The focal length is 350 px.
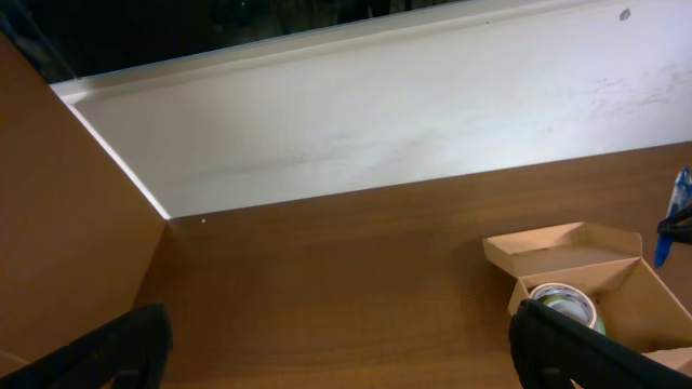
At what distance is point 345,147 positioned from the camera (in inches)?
31.24

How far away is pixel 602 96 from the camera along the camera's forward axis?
0.727 m

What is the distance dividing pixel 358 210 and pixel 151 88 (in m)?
0.503

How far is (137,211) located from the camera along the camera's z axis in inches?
32.85

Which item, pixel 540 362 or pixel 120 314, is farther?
pixel 120 314

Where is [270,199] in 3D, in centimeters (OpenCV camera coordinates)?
(-19.5, 1.1, 90.4)

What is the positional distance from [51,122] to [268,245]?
18.83 inches

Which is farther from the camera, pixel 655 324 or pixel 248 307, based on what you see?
pixel 248 307

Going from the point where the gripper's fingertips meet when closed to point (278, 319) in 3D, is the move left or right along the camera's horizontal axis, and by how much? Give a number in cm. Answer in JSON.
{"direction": "left", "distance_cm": 13.2}

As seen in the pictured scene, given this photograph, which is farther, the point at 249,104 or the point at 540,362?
the point at 249,104

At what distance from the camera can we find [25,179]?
579 millimetres

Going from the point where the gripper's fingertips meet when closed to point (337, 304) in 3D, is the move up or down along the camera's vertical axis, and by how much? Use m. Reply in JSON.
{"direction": "down", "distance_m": 0.178}

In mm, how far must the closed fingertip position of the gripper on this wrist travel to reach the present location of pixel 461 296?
616

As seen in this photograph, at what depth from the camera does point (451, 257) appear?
714mm

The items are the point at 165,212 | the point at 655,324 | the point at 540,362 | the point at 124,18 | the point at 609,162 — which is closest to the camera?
the point at 540,362

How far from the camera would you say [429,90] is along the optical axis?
701mm

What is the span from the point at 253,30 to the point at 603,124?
30.72 inches

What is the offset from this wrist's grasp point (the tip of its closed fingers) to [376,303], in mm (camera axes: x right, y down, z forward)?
(59, 173, 575)

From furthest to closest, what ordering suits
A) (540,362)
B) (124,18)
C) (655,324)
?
(124,18) → (655,324) → (540,362)

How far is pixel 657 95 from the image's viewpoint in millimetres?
731

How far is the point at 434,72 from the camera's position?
675mm

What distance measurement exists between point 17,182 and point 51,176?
6.1cm

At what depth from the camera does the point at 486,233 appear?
74.0 cm

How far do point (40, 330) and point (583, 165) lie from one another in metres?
1.122

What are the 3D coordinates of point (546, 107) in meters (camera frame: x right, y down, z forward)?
(0.425, -0.187, 0.741)

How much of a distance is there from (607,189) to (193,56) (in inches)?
35.77

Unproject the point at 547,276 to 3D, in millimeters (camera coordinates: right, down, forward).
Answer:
(321, 129, 556)
